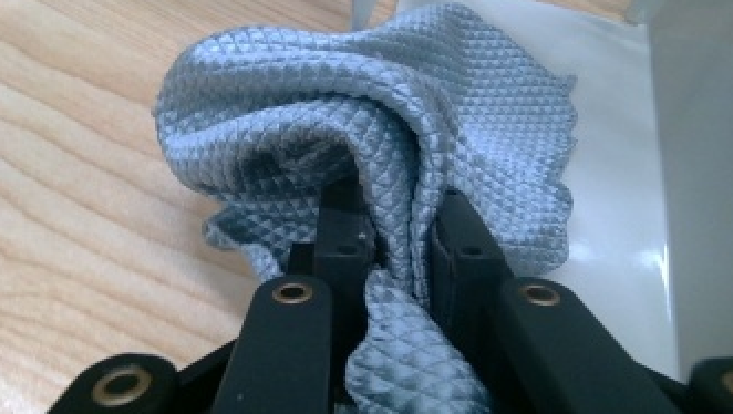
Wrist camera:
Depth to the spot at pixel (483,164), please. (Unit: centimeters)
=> 11.4 centimeters
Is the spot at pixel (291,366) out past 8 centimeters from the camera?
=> no
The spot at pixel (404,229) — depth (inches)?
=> 3.7 inches
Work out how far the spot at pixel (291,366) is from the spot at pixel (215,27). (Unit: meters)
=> 0.130 meters
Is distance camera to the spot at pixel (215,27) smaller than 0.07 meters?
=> no
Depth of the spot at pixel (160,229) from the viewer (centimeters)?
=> 11.8 centimeters
